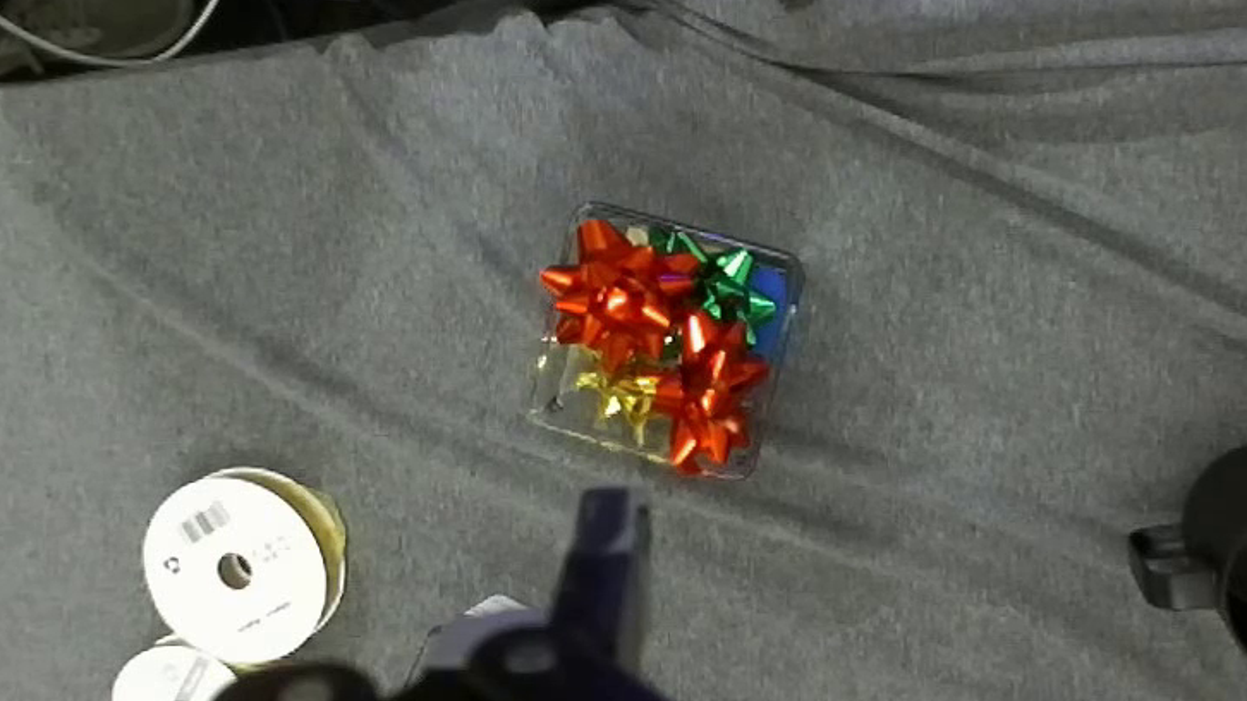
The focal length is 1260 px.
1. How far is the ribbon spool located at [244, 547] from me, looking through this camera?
67.7 cm
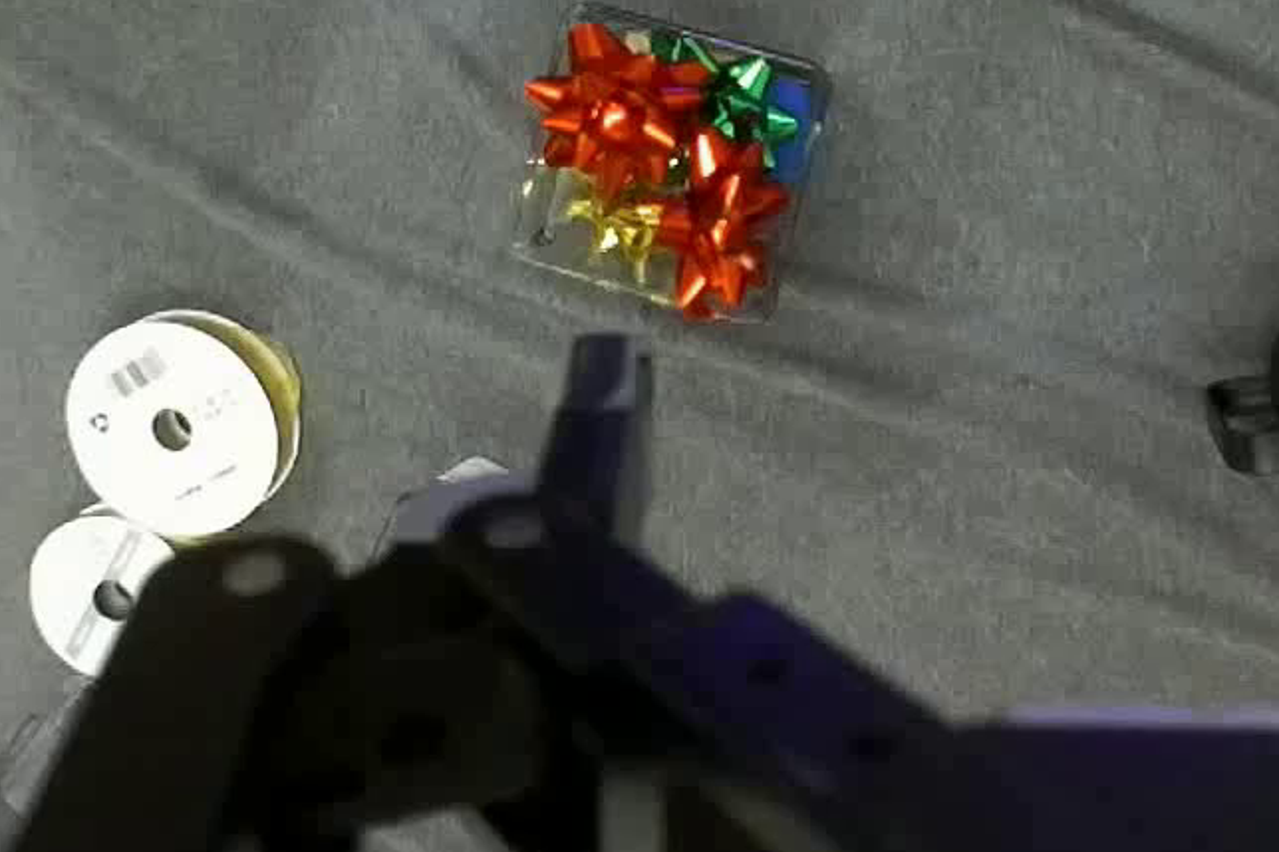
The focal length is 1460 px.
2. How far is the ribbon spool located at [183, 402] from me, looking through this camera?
67.7 cm
